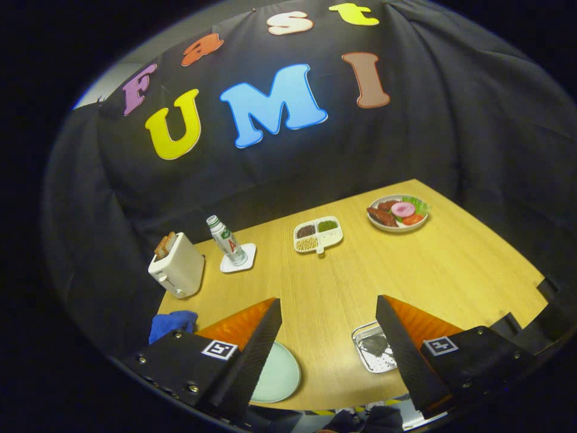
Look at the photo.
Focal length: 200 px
lens-to-spot at pixel (x=329, y=234) distance ... 63 cm
camera-to-spot at pixel (x=342, y=367) distance ... 23 cm
range to the spot at pixel (x=181, y=189) ... 82 cm
depth reading for the spot at pixel (x=393, y=160) ... 73 cm
